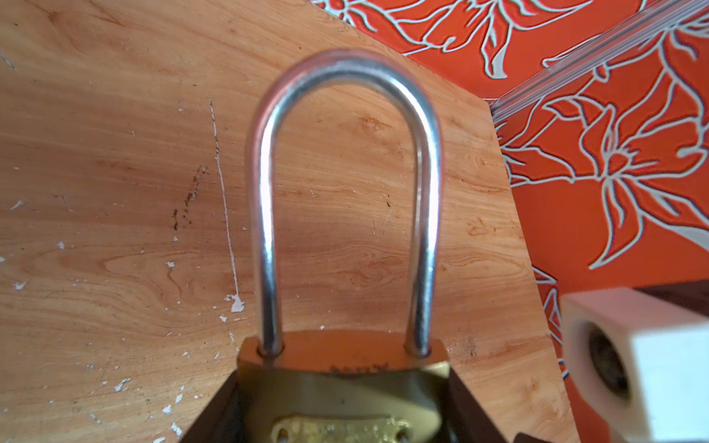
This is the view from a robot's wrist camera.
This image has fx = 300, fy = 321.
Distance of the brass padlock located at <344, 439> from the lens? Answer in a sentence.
From the lens, the brass padlock located at <344, 439> is about 7.9 centimetres away.
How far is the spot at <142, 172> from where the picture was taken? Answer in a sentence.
The spot at <142, 172> lies at roughly 22.6 centimetres from the camera.
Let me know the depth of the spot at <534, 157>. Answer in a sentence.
From the viewpoint of this photo, the spot at <534, 157> is 67.7 centimetres away.
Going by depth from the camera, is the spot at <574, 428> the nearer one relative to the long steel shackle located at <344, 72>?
No.
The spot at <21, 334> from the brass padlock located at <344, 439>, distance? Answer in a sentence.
In the real scene, the spot at <21, 334> and the brass padlock located at <344, 439> are separated by 20.9 centimetres, point to point.
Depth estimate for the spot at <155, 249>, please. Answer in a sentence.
The spot at <155, 249> lies at roughly 21.9 centimetres from the camera.
